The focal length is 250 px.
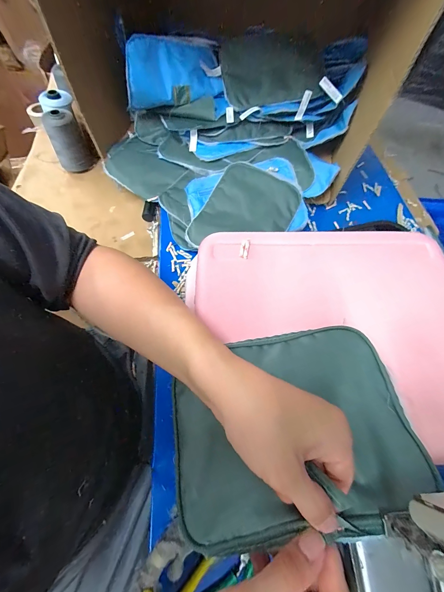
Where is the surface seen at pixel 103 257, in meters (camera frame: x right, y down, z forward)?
(-0.131, -0.042, 0.278)

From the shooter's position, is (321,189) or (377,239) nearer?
(377,239)

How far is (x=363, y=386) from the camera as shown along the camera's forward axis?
24.0cm

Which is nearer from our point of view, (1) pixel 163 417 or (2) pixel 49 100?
(1) pixel 163 417

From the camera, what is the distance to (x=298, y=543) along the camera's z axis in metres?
0.17

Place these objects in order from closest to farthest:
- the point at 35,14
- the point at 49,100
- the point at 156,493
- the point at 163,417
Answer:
the point at 156,493 < the point at 163,417 < the point at 49,100 < the point at 35,14

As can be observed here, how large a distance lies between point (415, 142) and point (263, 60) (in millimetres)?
1760

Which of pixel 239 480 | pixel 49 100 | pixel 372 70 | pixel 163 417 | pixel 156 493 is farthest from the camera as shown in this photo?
pixel 49 100

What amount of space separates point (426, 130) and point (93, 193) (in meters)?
2.14

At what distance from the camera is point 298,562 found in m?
0.16

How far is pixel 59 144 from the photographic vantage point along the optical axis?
21.05 inches

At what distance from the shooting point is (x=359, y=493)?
0.19 meters

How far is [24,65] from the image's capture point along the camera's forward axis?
1746mm

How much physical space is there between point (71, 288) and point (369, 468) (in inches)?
12.68

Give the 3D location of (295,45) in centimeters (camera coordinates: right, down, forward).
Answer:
(16.0, -55.0, 55.0)

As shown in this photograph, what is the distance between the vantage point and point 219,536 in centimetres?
19.1

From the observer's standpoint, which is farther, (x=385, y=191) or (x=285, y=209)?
(x=385, y=191)

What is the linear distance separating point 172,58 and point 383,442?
2.332 feet

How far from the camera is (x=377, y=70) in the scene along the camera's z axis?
46.2 cm

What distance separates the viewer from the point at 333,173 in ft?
1.68

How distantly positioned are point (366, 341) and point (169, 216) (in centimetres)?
41.7

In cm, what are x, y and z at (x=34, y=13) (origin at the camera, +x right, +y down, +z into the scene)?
(-126.2, -190.1, 168.9)

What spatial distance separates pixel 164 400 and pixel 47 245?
262 mm
